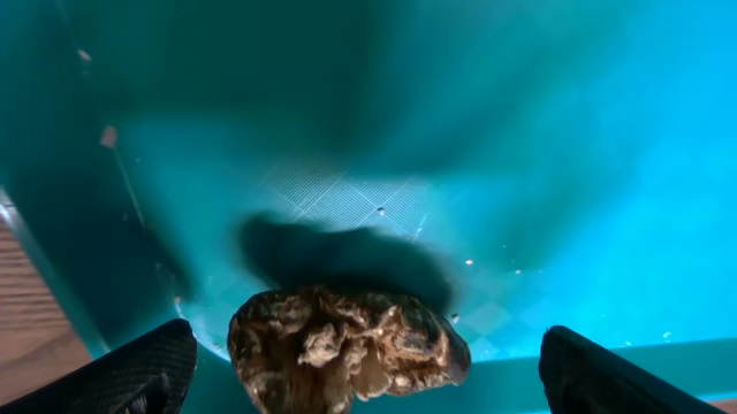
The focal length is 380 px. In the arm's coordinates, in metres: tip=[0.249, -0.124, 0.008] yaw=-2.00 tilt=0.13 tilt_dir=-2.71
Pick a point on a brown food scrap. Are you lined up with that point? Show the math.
Brown food scrap: pixel (344, 344)
Spot straight below the gripper: (365, 339)
Gap right in the image ≈ -0.006 m
Gap up in the image ≈ 0.005 m
Image right, in the arm's axes = (cos(yaw), sin(yaw)) = (cos(-2.00), sin(-2.00)) = (-0.416, -0.909)
Image up, in the arm's axes = (-sin(yaw), cos(yaw)) = (0.909, -0.416)
Move = gap right × image right + gap up × image up = -0.006 × (-0.416, -0.909) + 0.005 × (0.909, -0.416) = (0.007, 0.003) m
Target = tip + move = (0.249, -0.124) + (0.007, 0.003) = (0.256, -0.121) m
Length of the move = √(0.007² + 0.003²) = 0.008 m
Lined up (within 0.02 m)? 0.008 < 0.02, so yes
